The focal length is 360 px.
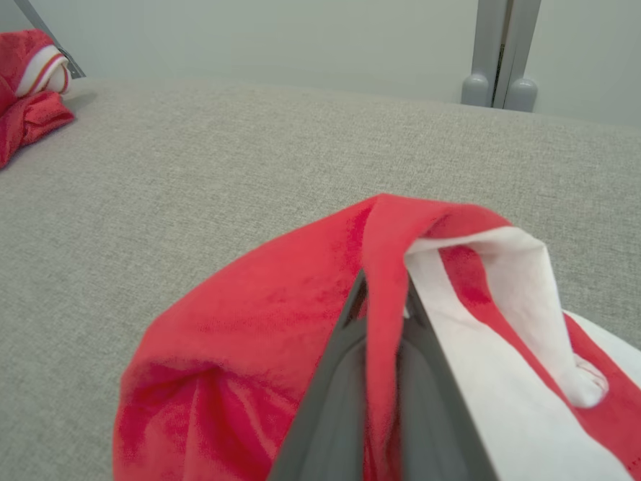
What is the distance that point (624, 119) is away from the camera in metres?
0.44

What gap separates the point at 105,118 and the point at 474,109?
1.065 ft

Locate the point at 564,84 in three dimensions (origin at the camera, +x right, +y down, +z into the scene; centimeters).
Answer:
(34.1, -22.0, 45.4)

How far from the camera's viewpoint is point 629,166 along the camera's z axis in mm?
193

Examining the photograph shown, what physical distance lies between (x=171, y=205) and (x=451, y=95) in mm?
476

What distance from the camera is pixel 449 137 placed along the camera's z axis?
24.1cm

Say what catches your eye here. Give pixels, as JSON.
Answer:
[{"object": "red cloth", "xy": [383, 275]}]

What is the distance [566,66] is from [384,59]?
26.3cm

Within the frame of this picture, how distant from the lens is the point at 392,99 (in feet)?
0.95

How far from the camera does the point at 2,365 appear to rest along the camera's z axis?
0.20 meters

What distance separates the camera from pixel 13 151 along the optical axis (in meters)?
0.33

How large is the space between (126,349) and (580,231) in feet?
0.79

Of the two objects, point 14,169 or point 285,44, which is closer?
point 14,169

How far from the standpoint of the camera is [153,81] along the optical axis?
15.55 inches

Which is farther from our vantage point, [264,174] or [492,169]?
[264,174]

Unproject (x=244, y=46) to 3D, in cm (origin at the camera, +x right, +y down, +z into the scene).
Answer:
(-13.7, -35.2, 66.5)

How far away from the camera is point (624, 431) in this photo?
0.11 meters
